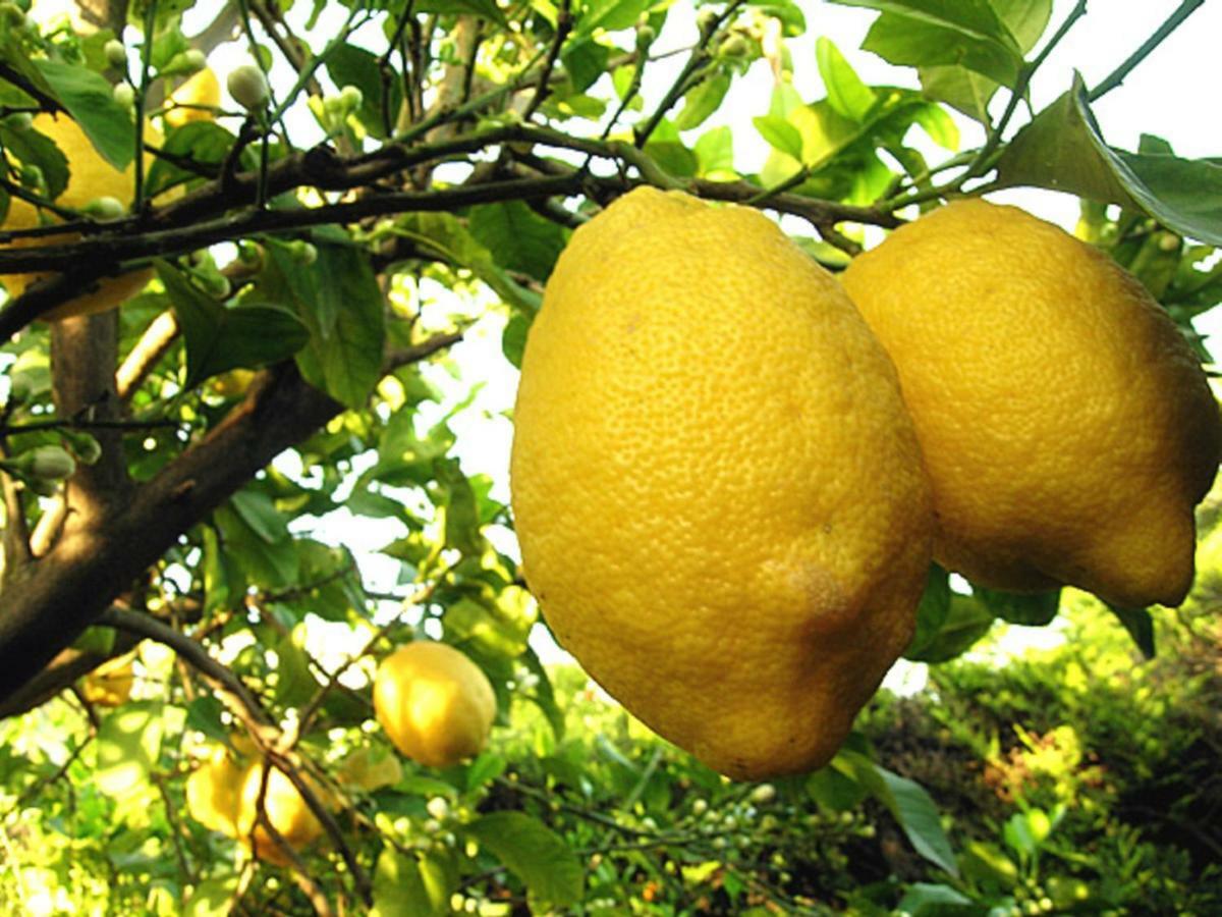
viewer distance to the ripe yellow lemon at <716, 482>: 24.9 cm
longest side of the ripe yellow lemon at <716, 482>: 10.3 cm
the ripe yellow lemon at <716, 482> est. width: 6.9 cm
